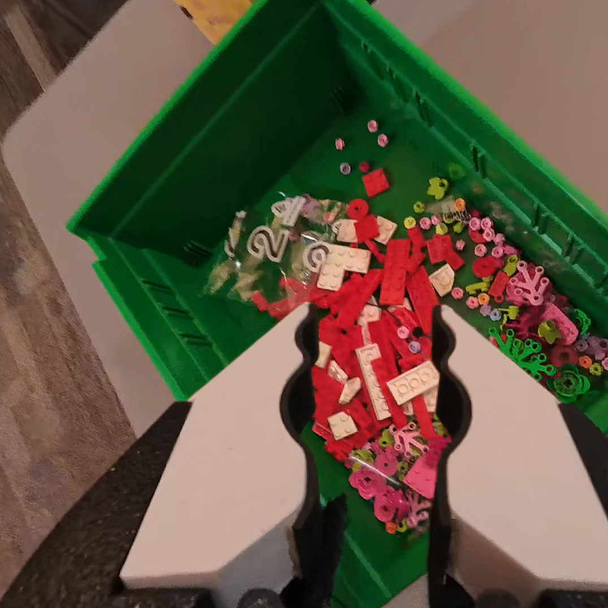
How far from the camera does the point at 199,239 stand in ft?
1.231

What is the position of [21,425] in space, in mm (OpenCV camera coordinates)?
(-912, 421, 1644)

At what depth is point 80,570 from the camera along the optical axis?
0.065m

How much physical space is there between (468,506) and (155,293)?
276 millimetres

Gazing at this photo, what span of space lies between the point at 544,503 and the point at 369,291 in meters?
0.244

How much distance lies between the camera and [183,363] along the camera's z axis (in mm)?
279

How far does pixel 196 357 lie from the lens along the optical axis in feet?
0.947

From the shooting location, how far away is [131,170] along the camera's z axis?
31.0 cm

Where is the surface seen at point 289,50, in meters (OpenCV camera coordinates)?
(-0.004, -0.152, 0.304)

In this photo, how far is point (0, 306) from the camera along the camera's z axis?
179.0cm

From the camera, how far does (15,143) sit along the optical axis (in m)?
0.524

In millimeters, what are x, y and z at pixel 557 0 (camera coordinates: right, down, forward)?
(171, -199, 303)

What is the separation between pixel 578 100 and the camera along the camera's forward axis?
0.935 ft

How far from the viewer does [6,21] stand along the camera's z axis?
2.045 meters
